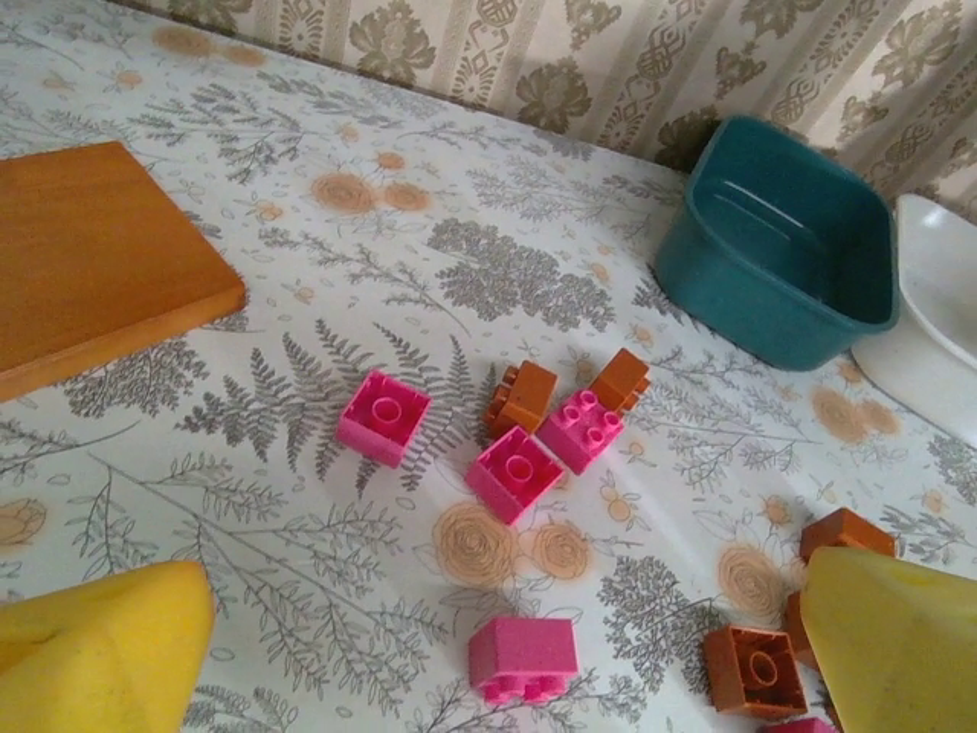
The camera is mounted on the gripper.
- which is deeper the magenta pink lego at (521, 657) or the orange lego at (521, 400)
Tell me briefly.
- Looks like the orange lego.
- Am I right that the magenta pink lego at (521, 657) is wider than 0.4 inches?
- Yep.
- How far do you reckon the orange lego at (521, 400) is from the teal tray at (779, 248)? Tell me briefly.
- Best guess: 14.8 inches.
- How far do you reckon the orange slab at (110, 274) is from the magenta pink lego at (521, 657)? Answer in a sentence.
- I'd say 9.4 inches.
